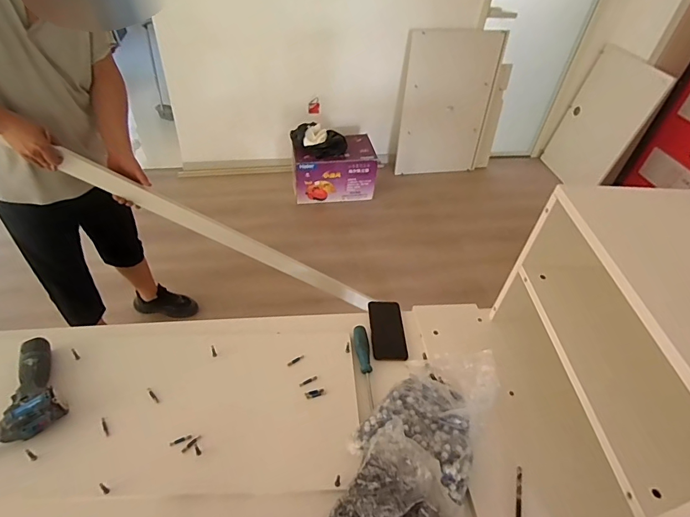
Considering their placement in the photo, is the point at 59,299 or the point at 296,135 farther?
the point at 296,135

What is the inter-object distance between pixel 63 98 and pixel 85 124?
0.090 metres

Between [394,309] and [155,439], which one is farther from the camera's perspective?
[394,309]

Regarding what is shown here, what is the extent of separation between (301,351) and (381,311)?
22.8cm

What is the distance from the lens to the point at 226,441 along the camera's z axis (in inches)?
30.15

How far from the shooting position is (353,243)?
2.614 meters

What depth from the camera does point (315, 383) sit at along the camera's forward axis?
0.865 meters

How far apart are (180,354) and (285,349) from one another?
23.2 centimetres

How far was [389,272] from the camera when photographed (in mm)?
2533

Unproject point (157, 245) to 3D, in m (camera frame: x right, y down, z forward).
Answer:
(-0.923, -0.062, 1.984)

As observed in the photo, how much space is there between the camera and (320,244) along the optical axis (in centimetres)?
254.0

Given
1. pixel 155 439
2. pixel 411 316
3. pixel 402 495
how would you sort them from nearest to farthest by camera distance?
pixel 402 495, pixel 155 439, pixel 411 316

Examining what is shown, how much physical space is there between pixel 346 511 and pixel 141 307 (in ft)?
5.458

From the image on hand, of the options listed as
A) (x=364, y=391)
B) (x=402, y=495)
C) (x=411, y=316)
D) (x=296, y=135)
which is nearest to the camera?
(x=402, y=495)

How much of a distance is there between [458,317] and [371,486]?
472mm

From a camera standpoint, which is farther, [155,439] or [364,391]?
[364,391]

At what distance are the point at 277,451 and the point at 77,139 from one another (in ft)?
3.539

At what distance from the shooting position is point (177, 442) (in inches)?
30.05

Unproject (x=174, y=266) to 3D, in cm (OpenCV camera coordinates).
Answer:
(-85.7, 4.3, 203.8)

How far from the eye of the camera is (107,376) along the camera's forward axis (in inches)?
33.84

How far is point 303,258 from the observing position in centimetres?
244.6

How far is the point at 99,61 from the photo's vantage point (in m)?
1.255

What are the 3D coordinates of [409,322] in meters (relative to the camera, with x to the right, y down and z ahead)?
(0.153, 0.156, 1.012)
